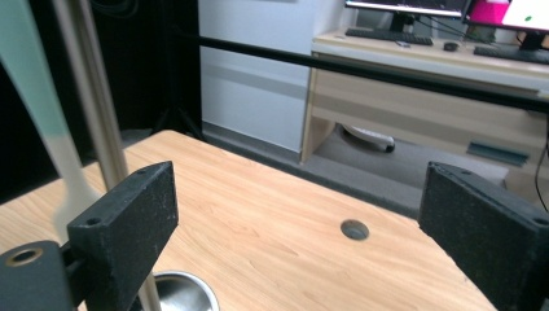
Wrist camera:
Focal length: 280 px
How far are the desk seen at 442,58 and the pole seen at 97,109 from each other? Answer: approx. 131 cm
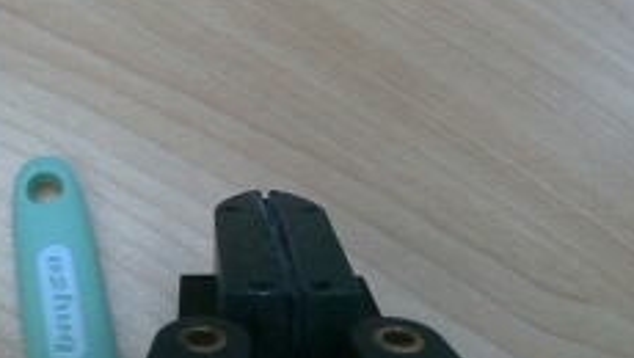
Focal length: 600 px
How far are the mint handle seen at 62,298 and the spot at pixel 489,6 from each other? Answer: approx. 14 cm
